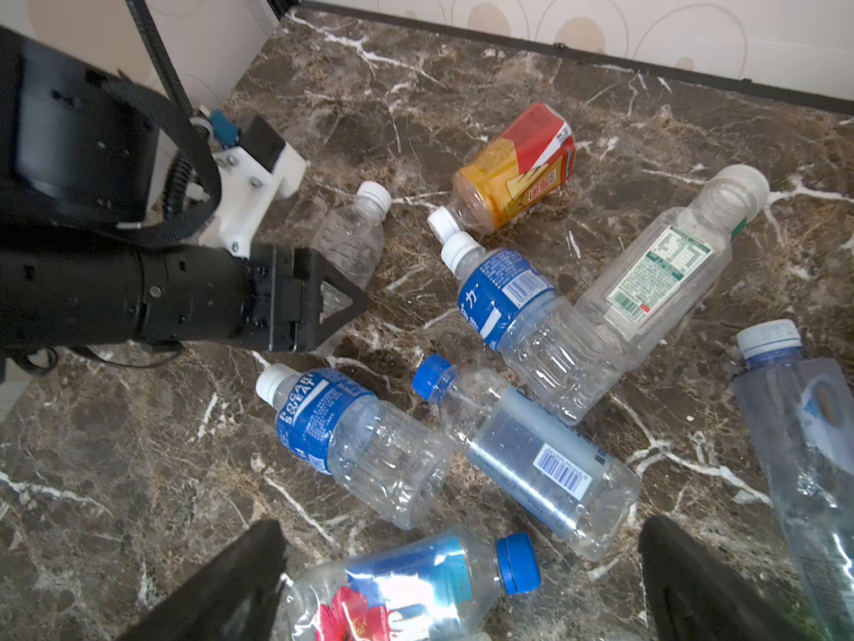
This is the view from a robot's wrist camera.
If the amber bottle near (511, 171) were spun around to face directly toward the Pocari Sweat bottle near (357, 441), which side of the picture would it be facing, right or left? left
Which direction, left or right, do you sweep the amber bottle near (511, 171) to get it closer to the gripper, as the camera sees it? left
